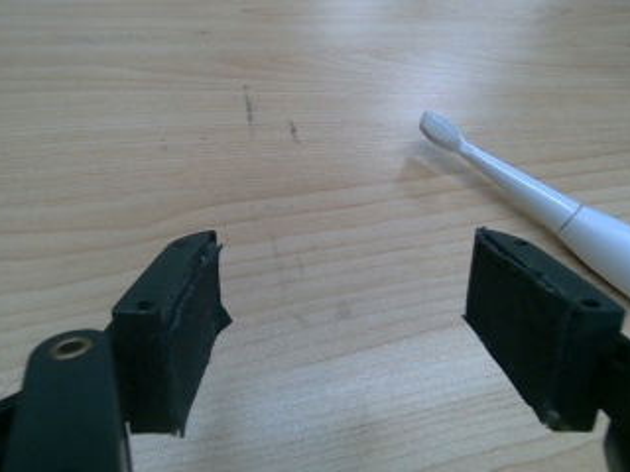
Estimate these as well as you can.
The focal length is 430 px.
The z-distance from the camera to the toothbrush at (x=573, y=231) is 18.7 centimeters.
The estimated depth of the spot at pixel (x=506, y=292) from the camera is 8.8 centimeters.
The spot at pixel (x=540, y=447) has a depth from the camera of 14.2 centimeters.
